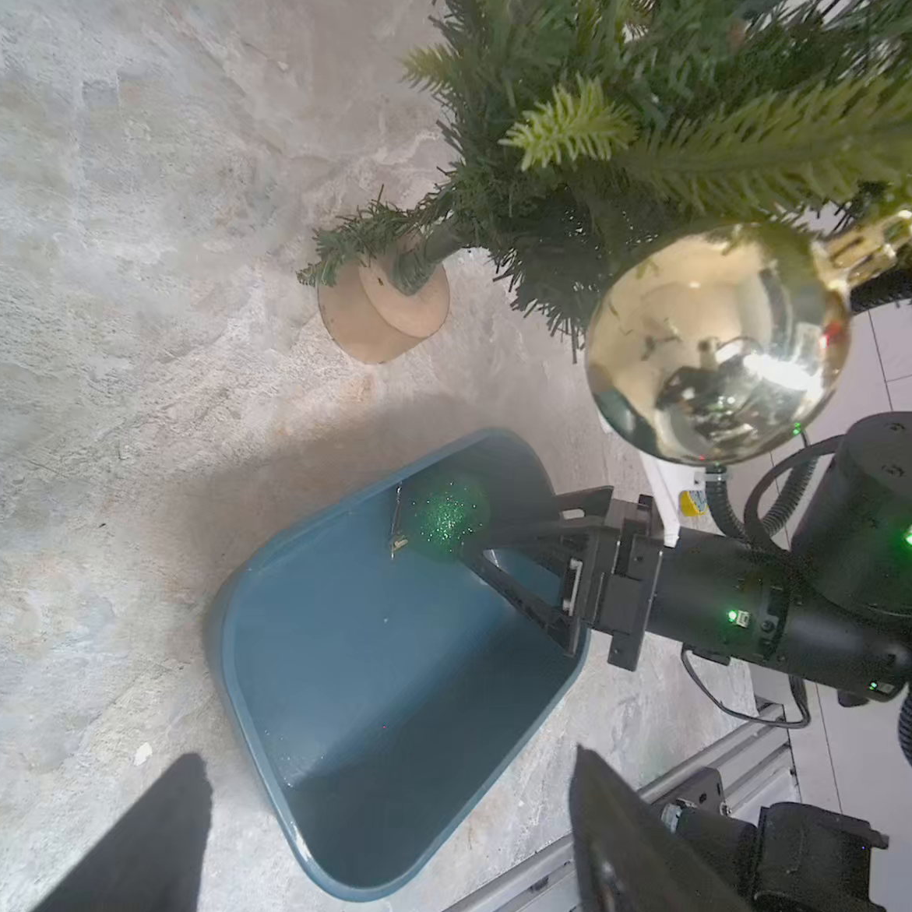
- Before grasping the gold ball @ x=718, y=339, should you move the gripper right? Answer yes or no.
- Yes.
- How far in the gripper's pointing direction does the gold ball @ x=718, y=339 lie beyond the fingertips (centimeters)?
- Close to 5.4 centimeters.
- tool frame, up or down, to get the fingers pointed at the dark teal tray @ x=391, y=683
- In the gripper frame, the vertical direction toward the dark teal tray @ x=391, y=683 is down.
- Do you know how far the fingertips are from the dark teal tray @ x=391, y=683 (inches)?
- Around 9.5 inches to the dark teal tray @ x=391, y=683.
